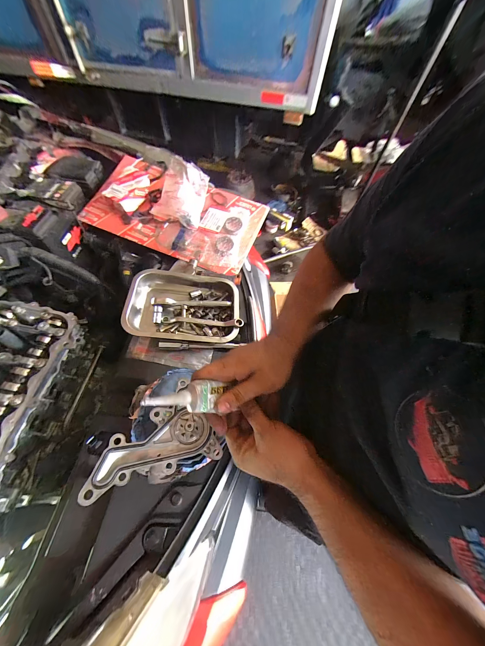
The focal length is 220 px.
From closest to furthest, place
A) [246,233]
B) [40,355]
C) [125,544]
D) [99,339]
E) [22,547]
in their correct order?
[125,544] < [22,547] < [40,355] < [246,233] < [99,339]

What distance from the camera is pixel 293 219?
2.203 meters

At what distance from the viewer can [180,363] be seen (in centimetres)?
50.0

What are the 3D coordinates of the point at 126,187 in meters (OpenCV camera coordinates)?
(-0.347, -0.406, 0.673)

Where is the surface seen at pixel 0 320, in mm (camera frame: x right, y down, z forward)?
(-557, -4, 518)

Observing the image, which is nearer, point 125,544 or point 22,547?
point 125,544

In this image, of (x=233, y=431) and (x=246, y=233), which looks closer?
(x=233, y=431)

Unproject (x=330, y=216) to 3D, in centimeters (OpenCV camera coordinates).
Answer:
(92.2, -110.8, 232.0)

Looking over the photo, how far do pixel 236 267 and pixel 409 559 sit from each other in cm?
60.7

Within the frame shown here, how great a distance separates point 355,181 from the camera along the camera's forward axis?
2051mm

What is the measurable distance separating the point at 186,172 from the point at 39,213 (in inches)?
16.36

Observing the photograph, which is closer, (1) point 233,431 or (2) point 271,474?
(2) point 271,474

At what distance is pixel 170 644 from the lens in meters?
0.338

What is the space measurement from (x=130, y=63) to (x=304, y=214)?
174.8cm

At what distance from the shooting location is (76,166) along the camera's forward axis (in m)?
0.749

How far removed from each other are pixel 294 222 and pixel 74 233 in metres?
2.002

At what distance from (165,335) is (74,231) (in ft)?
1.714

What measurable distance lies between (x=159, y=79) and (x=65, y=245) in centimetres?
162.3

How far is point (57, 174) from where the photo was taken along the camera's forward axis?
2.435ft

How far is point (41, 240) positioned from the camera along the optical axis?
609 mm

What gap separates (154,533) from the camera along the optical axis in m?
0.344

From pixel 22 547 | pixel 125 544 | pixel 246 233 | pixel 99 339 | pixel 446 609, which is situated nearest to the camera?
pixel 446 609

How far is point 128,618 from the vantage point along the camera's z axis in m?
0.296
